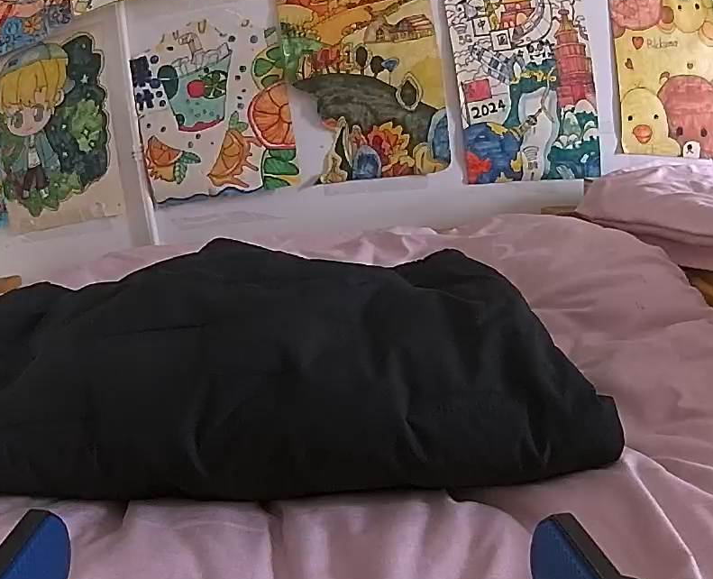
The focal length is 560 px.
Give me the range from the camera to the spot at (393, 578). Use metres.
0.222 m.
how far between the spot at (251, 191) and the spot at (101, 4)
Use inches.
17.4 in.
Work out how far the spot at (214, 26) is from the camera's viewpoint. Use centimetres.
85.2 cm.
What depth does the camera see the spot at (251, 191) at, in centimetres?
93.0 cm.
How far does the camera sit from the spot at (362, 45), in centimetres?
87.1 cm.
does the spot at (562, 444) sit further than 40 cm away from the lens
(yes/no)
No.
